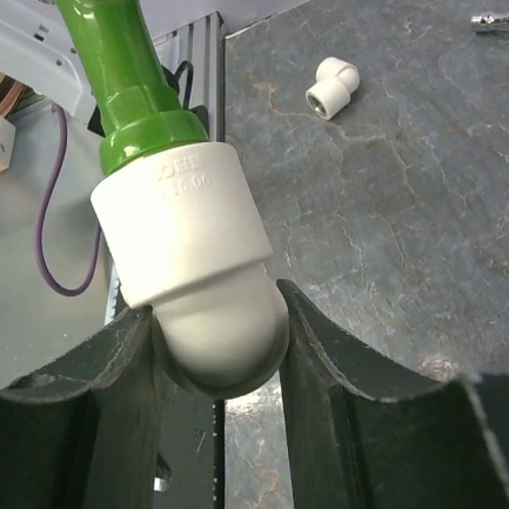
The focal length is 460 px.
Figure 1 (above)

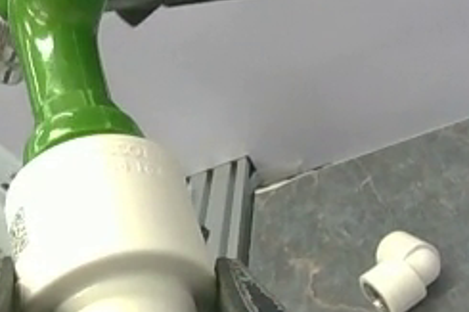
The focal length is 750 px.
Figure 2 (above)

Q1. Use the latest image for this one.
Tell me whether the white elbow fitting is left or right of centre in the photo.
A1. Right.

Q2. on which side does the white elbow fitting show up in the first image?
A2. Right.

